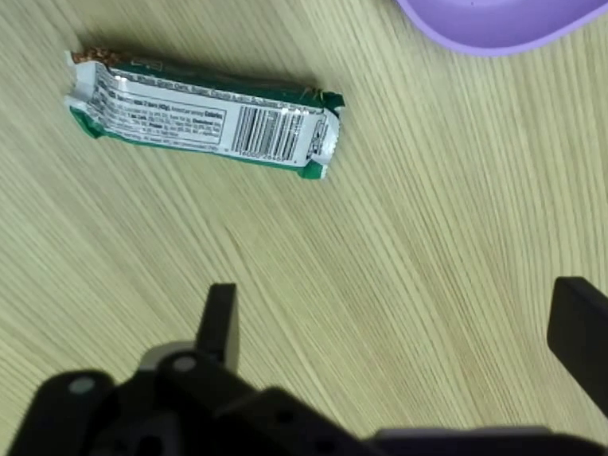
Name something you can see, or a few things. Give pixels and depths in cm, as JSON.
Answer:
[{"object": "purple plate", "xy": [487, 37], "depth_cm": 28.0}]

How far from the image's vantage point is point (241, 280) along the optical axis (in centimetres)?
37.8

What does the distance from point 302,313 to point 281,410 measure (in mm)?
308

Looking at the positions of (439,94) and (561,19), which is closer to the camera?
(561,19)

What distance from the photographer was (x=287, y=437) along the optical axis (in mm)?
88

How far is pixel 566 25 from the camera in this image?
265 mm

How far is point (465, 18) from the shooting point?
0.288 meters

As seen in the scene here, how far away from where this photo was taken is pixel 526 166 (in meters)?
0.358

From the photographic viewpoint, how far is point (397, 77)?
31.5 cm

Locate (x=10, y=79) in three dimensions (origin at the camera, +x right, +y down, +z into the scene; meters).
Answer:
(-0.146, -0.074, 0.287)

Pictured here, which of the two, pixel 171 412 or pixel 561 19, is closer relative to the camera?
pixel 171 412

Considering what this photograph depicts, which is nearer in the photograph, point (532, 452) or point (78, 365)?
point (532, 452)

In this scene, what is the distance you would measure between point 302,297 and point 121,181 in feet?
0.465

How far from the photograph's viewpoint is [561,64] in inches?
12.72

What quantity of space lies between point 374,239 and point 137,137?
0.540 feet

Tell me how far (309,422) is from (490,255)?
0.327 meters

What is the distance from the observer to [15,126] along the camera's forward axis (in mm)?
301

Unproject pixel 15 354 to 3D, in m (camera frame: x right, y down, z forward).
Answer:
(-0.196, 0.086, 0.389)
